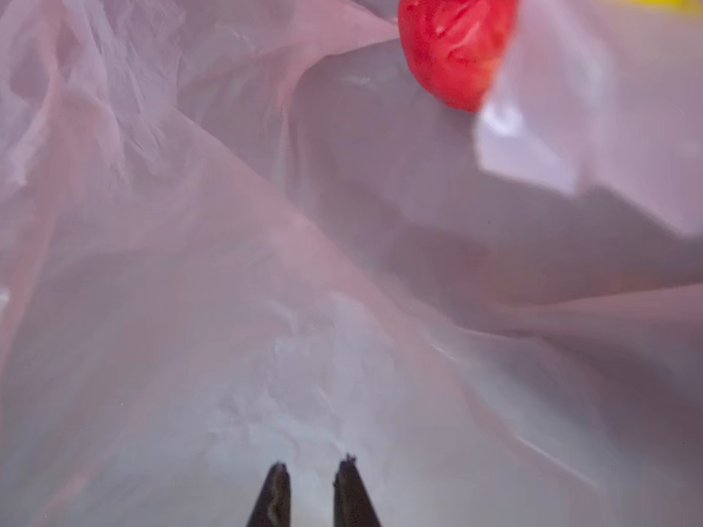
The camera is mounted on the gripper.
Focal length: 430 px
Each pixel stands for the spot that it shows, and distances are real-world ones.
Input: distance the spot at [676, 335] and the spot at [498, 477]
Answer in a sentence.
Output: I'd say 0.087 m.
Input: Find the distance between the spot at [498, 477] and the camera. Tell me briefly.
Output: 0.193 m from the camera.
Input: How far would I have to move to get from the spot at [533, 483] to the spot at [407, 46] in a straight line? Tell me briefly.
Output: Roughly 0.177 m in a straight line.
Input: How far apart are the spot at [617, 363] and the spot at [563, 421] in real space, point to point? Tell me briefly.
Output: About 0.030 m apart.
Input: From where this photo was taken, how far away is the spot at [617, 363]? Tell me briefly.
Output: 0.187 m.
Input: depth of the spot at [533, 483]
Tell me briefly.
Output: 0.188 m or so.
